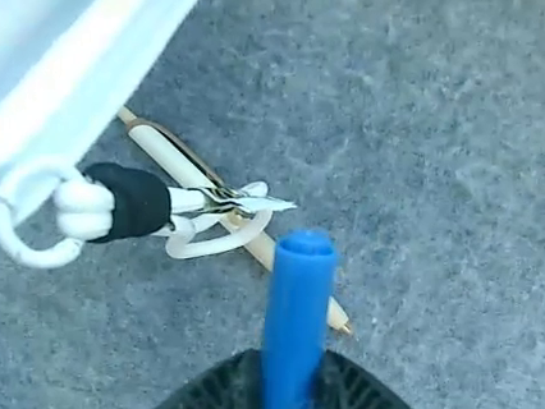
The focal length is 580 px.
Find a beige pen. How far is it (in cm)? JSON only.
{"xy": [154, 139], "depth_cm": 25.9}
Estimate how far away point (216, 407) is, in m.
0.107
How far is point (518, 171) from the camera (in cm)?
25.2
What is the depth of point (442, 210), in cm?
25.6
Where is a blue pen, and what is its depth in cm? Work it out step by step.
Pixel: (303, 254)
Edges: (262, 394), (312, 401)
Size in pixels = √((312 - 262)² + (401 - 394)²) = 50 px
Real size ≈ 1.1 cm
Distance = focal length · real size / size in pixels = 580 · 1.1 / 50 = 12.8 cm
